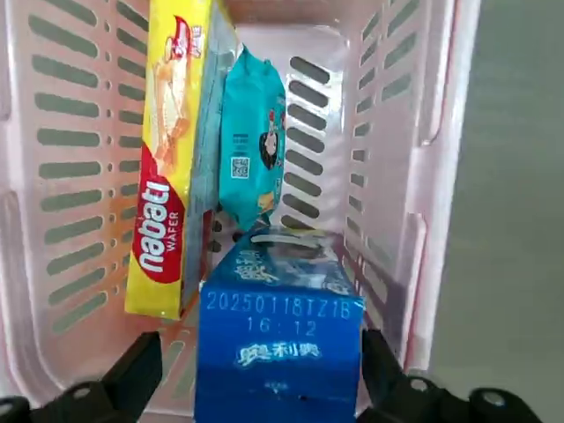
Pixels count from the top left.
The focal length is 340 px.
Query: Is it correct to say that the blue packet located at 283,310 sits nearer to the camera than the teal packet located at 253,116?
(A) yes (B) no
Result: A
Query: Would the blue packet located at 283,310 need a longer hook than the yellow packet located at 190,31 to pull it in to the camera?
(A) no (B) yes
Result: A
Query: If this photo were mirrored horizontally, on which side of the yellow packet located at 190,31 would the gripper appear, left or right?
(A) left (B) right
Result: A
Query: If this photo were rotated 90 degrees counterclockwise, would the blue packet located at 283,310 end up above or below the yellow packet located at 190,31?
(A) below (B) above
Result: B
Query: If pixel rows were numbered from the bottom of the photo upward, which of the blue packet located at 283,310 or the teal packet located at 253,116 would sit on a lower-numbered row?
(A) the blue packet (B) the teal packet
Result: A
